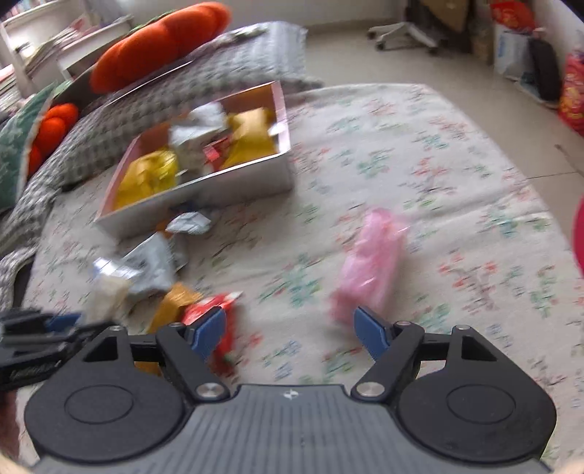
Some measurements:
**Which object, the surface at column 447, row 254 or the surface at column 139, row 54, has more distance to the camera?**
surface at column 139, row 54

**Let me check the distance from the surface at column 219, row 63 to the surface at column 311, row 189. Use inches. Leave out the unit.**
13.8

**Give me the depth of the surface at column 492, row 231. Use inches. Leave out the unit.**
7.8

**Give me the difference in range between the surface at column 219, row 63 and the surface at column 311, row 189, the first being farther. Use inches. Leave out the unit.**
5.3

**What's nearer the camera in this picture, the surface at column 275, row 121 or the surface at column 347, row 46?**
surface at column 275, row 121

**What is the distance between the surface at column 447, row 254 and the surface at column 492, row 231, measured point to point? Use inches. Leave out the unit.**
2.3

